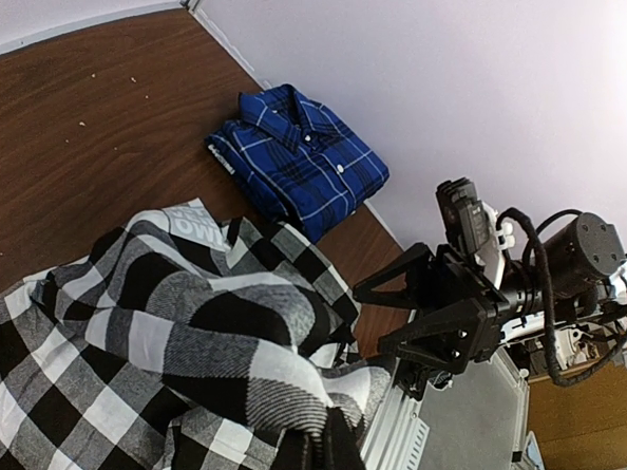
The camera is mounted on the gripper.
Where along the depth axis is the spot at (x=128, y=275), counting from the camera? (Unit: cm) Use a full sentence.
Measured from the camera, the spot at (x=128, y=275) is 15.8 centimetres away.
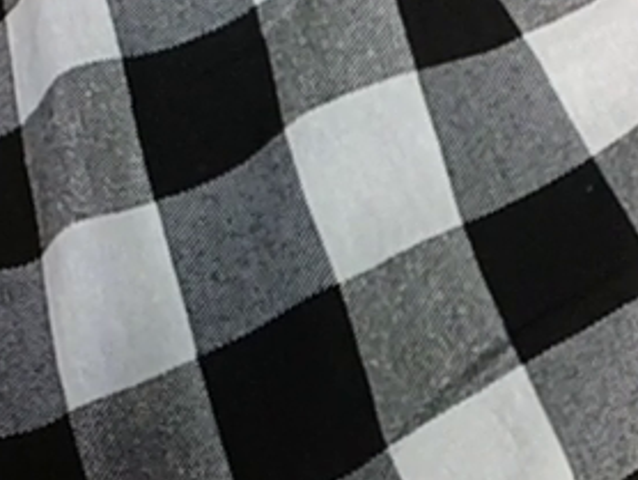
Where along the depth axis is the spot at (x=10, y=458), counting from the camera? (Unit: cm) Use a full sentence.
Measured from the camera, the spot at (x=10, y=458) is 16.3 centimetres away.
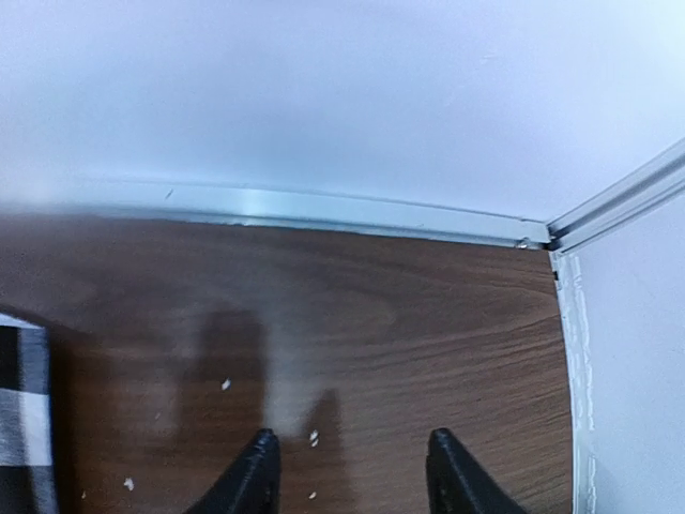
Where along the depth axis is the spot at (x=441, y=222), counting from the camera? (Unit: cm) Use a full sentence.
Measured from the camera, the spot at (x=441, y=222) is 27.9 centimetres away.
